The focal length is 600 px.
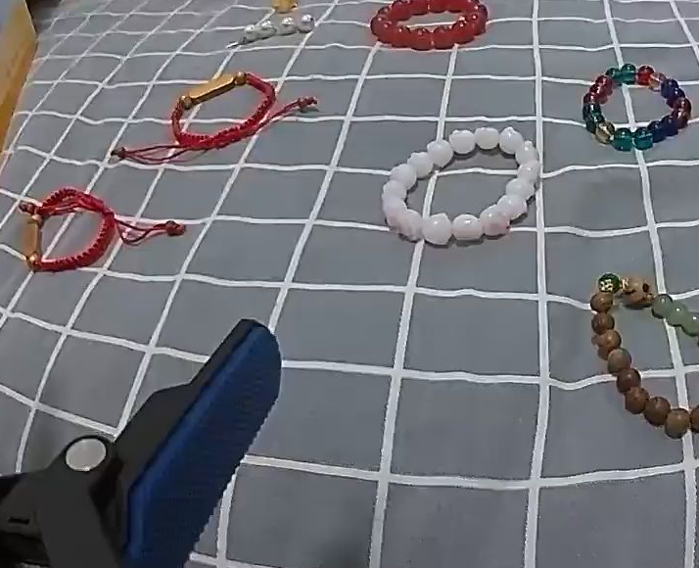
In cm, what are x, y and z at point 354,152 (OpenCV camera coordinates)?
(0.2, -6.4, 29.3)

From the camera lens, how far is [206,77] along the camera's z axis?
0.36m

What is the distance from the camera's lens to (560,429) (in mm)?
183

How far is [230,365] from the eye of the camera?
10.3cm

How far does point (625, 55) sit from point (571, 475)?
10.04 inches

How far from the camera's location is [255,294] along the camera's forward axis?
24.3cm

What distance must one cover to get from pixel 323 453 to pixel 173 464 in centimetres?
11.9

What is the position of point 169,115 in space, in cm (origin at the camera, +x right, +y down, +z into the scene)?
(-11.4, -9.5, 34.8)

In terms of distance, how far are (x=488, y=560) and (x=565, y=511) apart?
2.8 cm

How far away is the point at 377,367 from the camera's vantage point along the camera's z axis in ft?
0.69

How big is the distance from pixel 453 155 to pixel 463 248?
0.06 metres

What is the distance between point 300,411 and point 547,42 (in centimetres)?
26.3

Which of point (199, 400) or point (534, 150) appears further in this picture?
point (534, 150)

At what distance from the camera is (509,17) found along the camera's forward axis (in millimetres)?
357

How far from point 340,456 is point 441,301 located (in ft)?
0.23

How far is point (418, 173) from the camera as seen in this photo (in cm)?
27.5

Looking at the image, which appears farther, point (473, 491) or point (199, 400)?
point (473, 491)

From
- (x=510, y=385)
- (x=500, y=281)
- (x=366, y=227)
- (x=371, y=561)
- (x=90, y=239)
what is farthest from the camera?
(x=90, y=239)

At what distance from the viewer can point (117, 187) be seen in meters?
0.32

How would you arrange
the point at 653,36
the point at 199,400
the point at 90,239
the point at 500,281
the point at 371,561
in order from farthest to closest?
the point at 653,36, the point at 90,239, the point at 500,281, the point at 371,561, the point at 199,400

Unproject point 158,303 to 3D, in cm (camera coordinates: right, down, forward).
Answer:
(-8.3, 1.1, 25.0)

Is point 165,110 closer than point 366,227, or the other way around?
point 366,227

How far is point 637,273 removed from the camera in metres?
0.22
